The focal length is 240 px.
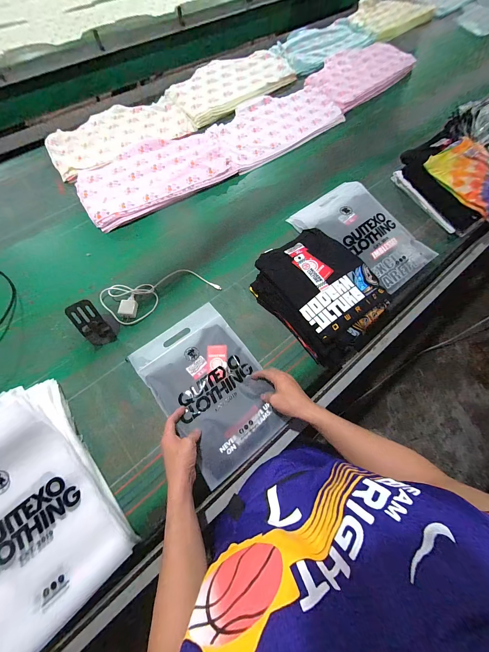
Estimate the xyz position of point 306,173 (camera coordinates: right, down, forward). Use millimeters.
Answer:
(220, -546, 867)

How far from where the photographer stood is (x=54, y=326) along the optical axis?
2.079 ft

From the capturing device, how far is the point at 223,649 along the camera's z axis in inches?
7.51

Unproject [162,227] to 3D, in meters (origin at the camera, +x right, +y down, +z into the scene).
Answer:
(-0.254, -0.307, 0.752)

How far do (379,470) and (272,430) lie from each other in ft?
0.70

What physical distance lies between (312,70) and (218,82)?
43.6 centimetres

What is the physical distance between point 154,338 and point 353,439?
0.50 metres

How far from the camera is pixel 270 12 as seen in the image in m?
1.54

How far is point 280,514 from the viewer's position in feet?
1.16

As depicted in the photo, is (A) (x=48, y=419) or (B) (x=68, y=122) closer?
(A) (x=48, y=419)

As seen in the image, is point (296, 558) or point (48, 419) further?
point (48, 419)

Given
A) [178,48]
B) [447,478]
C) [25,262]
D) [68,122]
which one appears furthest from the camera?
[178,48]

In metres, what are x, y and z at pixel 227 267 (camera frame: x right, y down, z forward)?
(-0.050, -0.172, 0.713)

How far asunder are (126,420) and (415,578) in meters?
0.55

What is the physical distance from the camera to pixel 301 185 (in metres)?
0.85

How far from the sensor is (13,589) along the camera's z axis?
41.9 cm

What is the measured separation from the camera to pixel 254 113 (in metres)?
0.94

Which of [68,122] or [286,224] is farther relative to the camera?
[68,122]

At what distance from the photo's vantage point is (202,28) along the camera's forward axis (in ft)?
4.62

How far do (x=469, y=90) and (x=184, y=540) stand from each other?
1.89 m

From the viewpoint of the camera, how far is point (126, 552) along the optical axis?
1.441 feet

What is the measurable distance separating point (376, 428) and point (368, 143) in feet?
4.62

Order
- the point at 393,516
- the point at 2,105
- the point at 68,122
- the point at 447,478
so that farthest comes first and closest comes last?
the point at 2,105 → the point at 68,122 → the point at 447,478 → the point at 393,516
